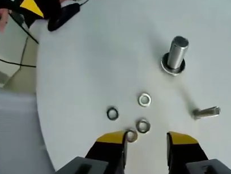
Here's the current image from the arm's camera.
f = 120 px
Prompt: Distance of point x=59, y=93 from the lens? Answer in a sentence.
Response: The distance from the camera to point x=59, y=93 is 21.1 cm.

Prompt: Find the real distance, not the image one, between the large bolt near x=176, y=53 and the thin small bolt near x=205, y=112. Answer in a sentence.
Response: The Euclidean distance from the large bolt near x=176, y=53 to the thin small bolt near x=205, y=112 measures 7.4 cm.

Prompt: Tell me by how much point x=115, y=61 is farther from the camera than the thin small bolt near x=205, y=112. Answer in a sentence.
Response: Along the optical axis, point x=115, y=61 is offset behind the thin small bolt near x=205, y=112 by 9.4 cm.

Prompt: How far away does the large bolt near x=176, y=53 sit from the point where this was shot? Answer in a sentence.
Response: The scene depth at the large bolt near x=176, y=53 is 11.5 cm.

